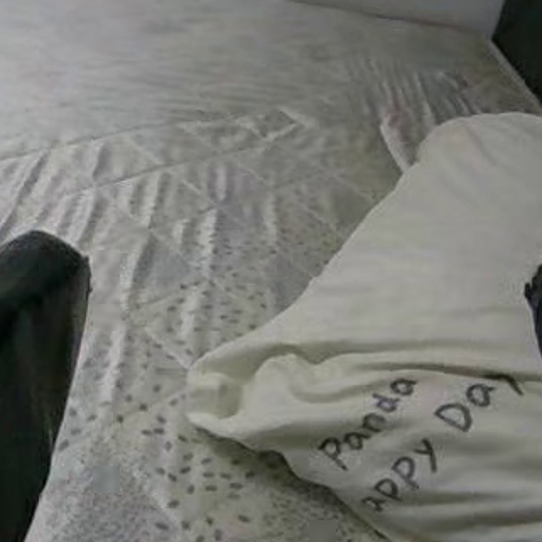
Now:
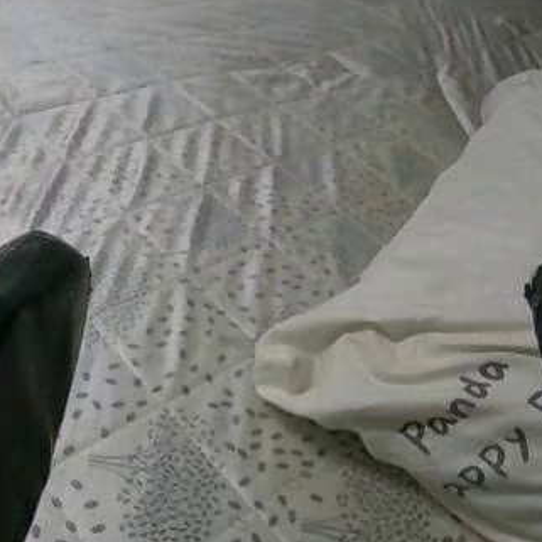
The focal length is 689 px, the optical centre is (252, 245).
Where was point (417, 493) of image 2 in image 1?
[342, 512]
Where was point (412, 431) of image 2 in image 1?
[330, 448]
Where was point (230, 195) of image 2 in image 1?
[174, 237]
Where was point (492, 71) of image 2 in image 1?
[432, 121]
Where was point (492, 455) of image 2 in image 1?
[403, 467]
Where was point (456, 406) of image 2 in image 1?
[368, 421]
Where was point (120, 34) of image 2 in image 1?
[75, 91]
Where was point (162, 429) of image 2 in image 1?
[95, 455]
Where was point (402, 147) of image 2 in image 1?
[342, 191]
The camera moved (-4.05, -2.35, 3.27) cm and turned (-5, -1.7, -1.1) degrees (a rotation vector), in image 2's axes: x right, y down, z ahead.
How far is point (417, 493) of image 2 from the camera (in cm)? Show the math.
Match in image 1: (342, 512)
Lens distortion: small
With the camera's turn undone = (342, 512) rotated by (5, 1.7, 1.1) degrees = (355, 448)
Shift in x = 355 - 417 = -62 px
Pixels from centre = 355 - 252 = 103 px
Depth = (focal length * move right - pixels from centre * move ahead) / shift = (689 * (-4.05) - 103 * 3.27) / (-62) = (-2790.45 - 336.81) / (-62) = -3127.26 / (-62) = 50.4 cm
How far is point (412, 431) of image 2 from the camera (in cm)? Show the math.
Match in image 1: (330, 448)
Lens distortion: small
With the camera's turn undone = (330, 448) rotated by (5, 1.7, 1.1) degrees = (346, 386)
Shift in x = 346 - 412 = -66 px
Pixels from centre = 346 - 252 = 94 px
Depth = (focal length * move right - pixels from centre * move ahead) / shift = (689 * (-4.05) - 94 * 3.27) / (-66) = (-2790.45 - 307.38) / (-66) = -3097.83 / (-66) = 46.9 cm
